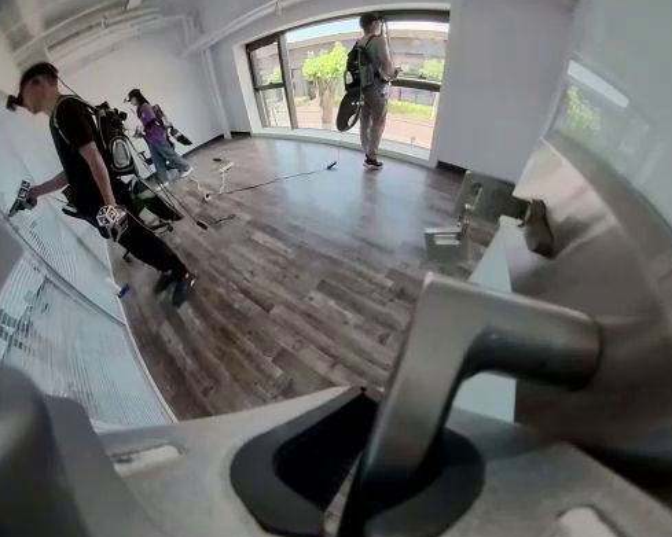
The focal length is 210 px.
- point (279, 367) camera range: 1.0 m
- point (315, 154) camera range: 2.8 m
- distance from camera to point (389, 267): 1.4 m
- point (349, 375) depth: 1.0 m
